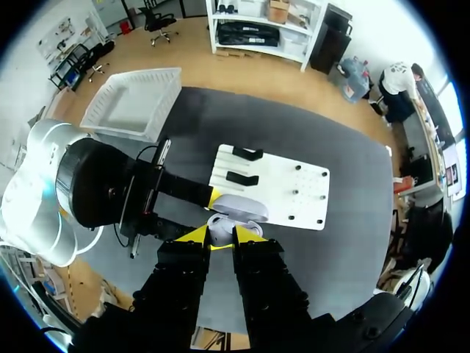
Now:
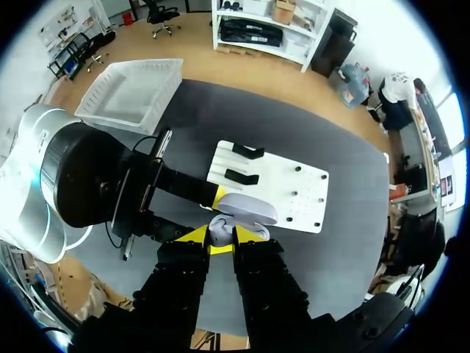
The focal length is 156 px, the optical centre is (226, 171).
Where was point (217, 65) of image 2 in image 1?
[216, 69]
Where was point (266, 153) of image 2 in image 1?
[265, 154]
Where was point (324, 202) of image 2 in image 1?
[326, 199]
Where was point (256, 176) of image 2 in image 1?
[256, 177]
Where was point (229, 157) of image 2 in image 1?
[230, 160]
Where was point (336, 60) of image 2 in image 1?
[335, 56]
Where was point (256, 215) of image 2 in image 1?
[249, 213]
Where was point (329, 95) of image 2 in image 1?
[329, 91]
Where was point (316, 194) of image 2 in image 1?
[318, 192]
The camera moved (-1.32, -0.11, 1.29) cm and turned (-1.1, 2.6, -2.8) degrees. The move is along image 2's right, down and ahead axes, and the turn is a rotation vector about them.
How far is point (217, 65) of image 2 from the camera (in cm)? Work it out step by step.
Match in image 1: (216, 69)
Lens distortion: too large to triangulate
Depth ≈ 141.9 cm
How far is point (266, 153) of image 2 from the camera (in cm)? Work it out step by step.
Match in image 1: (265, 154)
Lens distortion: small
With the camera's turn undone = (265, 154) rotated by (1.1, -2.6, 2.8) degrees = (258, 153)
Disparity in x = 258 − 266 = -8 px, too small to triangulate
Depth ≈ 35.6 cm
